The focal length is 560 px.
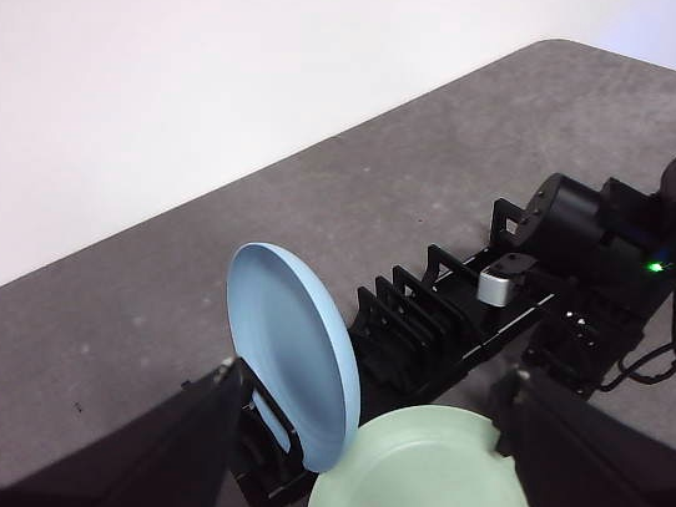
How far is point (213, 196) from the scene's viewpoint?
0.882 m

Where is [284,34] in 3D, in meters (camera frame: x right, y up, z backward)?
(-0.076, 0.319, -0.836)

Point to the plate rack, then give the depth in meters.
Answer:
(423, 319), 0.531 meters

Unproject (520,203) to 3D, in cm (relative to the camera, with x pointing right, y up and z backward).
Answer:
(24.1, 6.6, -73.7)

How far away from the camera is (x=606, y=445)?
86 mm

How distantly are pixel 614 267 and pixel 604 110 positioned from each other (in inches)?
23.11

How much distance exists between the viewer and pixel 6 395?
63.9 cm

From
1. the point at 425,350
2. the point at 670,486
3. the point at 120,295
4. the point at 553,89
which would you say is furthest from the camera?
the point at 553,89

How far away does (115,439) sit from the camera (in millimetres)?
94

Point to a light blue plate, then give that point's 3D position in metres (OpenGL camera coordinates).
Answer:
(292, 349), at (-0.041, -0.087, -0.513)

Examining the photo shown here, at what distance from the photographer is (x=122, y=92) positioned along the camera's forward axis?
0.756 meters

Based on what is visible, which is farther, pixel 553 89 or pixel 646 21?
pixel 646 21

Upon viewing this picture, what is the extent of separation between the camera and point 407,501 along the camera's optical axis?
1.561 feet

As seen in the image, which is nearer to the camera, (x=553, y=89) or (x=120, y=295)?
(x=120, y=295)

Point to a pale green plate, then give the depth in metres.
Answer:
[423, 498], 0.475 metres

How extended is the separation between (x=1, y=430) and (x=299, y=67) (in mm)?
613

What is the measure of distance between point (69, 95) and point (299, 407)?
495mm

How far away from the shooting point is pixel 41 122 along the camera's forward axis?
2.373ft

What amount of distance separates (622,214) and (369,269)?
0.359m

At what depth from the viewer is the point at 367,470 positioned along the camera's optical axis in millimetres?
498
